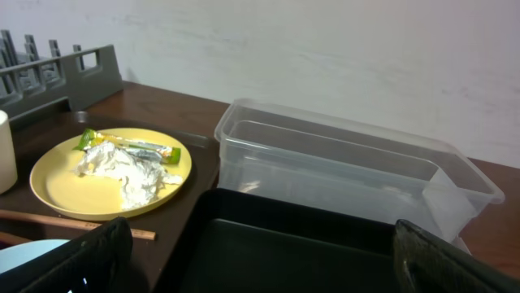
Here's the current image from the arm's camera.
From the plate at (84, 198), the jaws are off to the right as seen in the photo.
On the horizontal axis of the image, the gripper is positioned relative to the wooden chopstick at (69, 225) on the right.
